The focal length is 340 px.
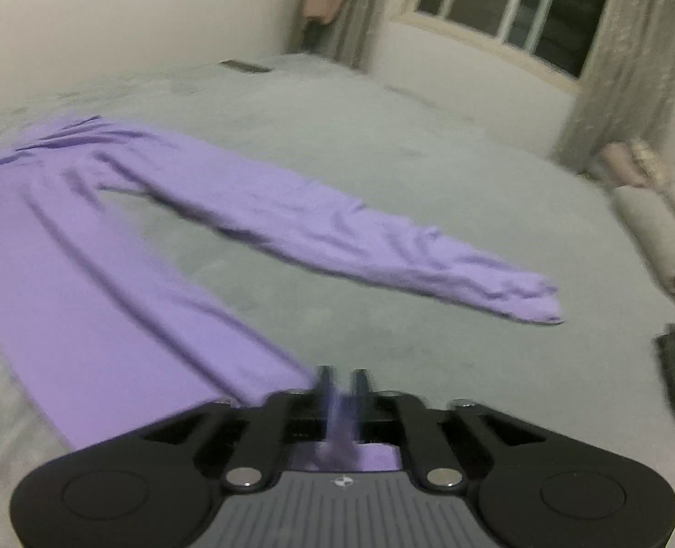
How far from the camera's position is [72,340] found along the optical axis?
0.472 feet

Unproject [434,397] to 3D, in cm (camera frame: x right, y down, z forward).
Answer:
(5.5, 6.9, 17.9)

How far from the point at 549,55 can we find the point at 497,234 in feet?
8.042

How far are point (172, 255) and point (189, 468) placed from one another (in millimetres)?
188

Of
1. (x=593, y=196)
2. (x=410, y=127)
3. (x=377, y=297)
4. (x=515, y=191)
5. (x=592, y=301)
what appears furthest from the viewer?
(x=593, y=196)

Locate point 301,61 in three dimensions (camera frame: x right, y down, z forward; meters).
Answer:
(-0.149, -0.861, 1.178)

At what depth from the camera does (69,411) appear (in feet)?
0.379

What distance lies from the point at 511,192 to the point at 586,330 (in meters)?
0.333

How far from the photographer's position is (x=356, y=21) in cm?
187.4

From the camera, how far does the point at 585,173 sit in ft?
5.748

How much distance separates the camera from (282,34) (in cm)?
200.6

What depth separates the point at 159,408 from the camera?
13.5 cm

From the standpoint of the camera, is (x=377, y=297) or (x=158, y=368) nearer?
(x=158, y=368)

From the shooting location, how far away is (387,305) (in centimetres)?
22.8

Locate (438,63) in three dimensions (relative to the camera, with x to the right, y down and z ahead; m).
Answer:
(0.695, -1.497, 1.992)

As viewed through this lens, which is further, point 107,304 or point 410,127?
point 410,127

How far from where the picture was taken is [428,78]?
81.79 inches

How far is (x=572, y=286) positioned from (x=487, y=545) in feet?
1.302

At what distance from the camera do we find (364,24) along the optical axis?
6.246ft

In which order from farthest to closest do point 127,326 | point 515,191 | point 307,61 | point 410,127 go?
point 307,61, point 410,127, point 515,191, point 127,326

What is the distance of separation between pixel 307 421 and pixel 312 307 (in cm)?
12.7

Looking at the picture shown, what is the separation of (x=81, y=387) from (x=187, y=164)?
25.6 centimetres

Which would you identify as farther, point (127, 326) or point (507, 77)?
point (507, 77)
